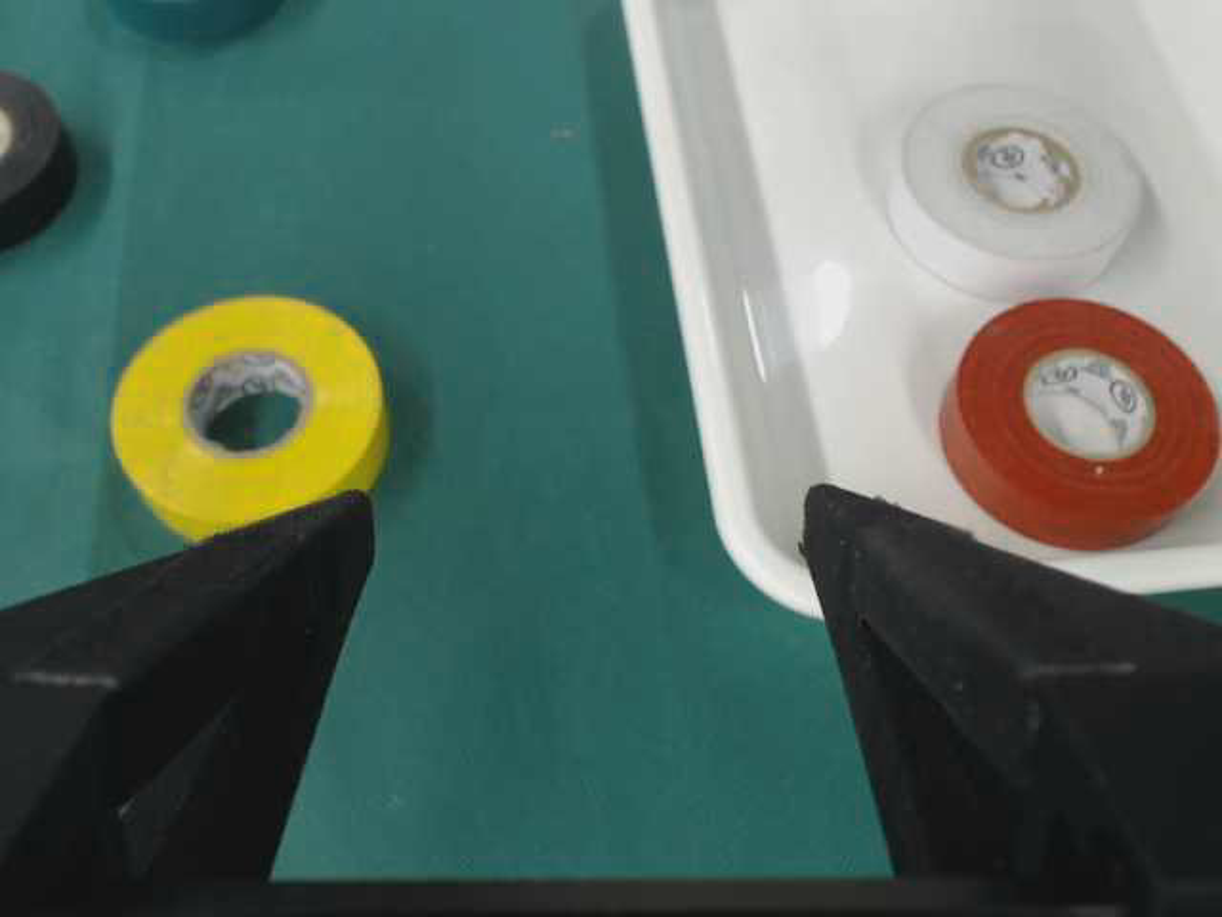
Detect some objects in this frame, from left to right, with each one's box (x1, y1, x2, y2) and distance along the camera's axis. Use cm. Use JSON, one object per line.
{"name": "yellow tape roll", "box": [111, 296, 390, 541], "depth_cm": 34.6}
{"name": "white tray", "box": [624, 0, 1222, 615], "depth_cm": 37.4}
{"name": "white tape roll", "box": [888, 86, 1142, 302], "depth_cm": 38.8}
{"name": "red tape roll", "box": [939, 300, 1220, 550], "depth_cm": 35.5}

